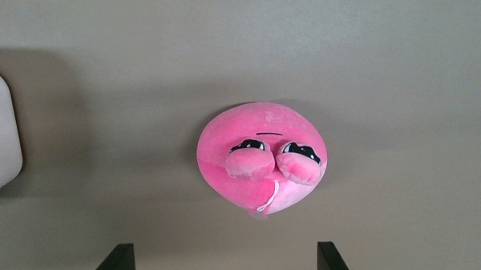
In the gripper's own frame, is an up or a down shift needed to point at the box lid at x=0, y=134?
Move up.
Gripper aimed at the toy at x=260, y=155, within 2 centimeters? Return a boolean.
False
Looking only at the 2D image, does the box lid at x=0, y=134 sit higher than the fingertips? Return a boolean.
True.
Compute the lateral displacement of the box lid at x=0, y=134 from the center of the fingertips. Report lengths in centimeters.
Something like 34.3 centimeters to the left.
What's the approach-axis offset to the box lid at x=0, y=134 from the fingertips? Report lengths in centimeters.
Something like 28.9 centimeters.
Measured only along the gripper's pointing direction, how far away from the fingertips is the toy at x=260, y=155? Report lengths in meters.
The toy at x=260, y=155 is 0.169 meters ahead.
